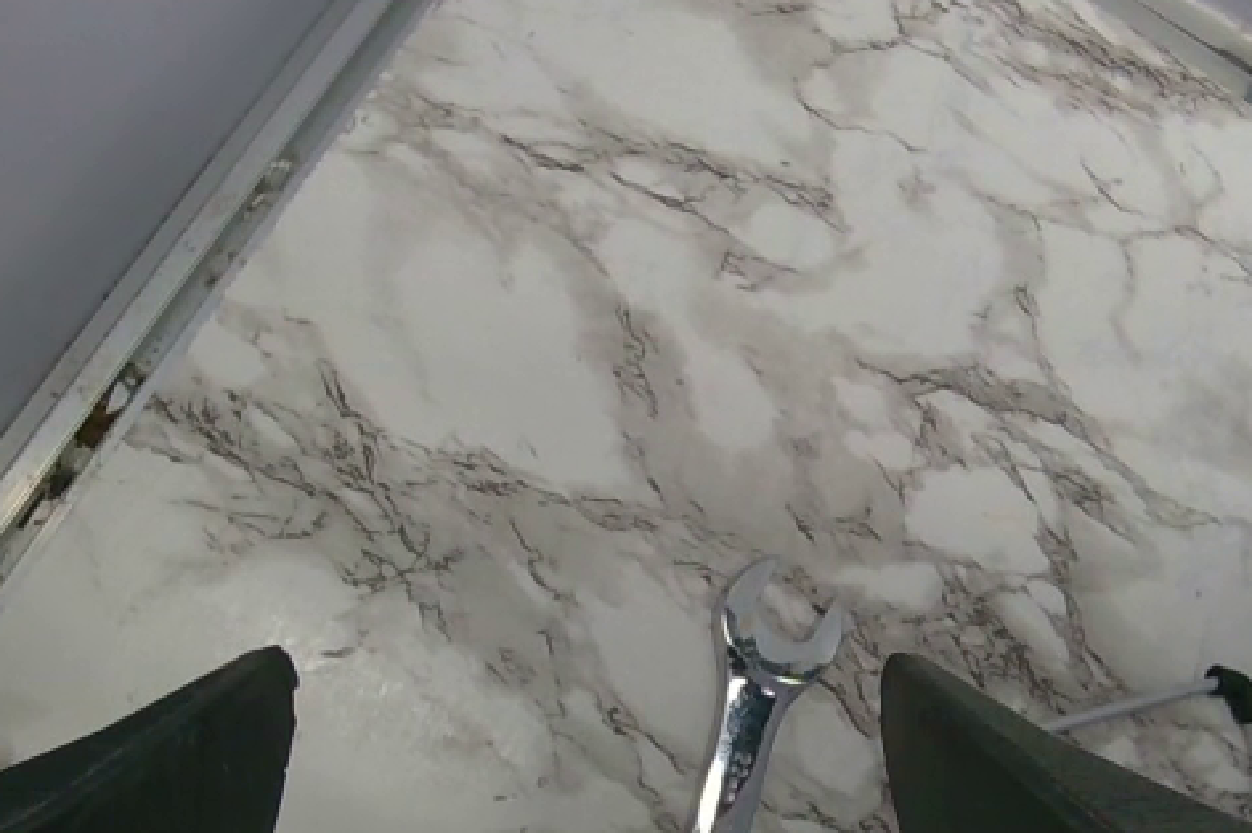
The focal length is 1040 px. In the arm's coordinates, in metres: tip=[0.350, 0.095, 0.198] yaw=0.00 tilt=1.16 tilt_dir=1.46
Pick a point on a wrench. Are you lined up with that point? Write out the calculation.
Wrench: at (767, 667)
Where the gripper would land if it went straight down: (464, 764)
Gap right in the image ≈ 0.098 m
Gap up in the image ≈ 0.033 m
Image right, in the arm's axes = (cos(yaw), sin(yaw)) = (cos(0.00), sin(0.00)) = (1.000, 0.000)
Image up, in the arm's axes = (-sin(yaw), cos(yaw)) = (0.000, 1.000)
Move = gap right × image right + gap up × image up = 0.098 × (1.000, 0.000) + 0.033 × (0.000, 1.000) = (0.098, 0.033) m
Target = tip + move = (0.350, 0.095) + (0.098, 0.033) = (0.448, 0.128) m
Distance to move = √(0.098² + 0.033²) = 0.103 m
Lined up (within 0.02 m)? 0.103 ≥ 0.02, so no
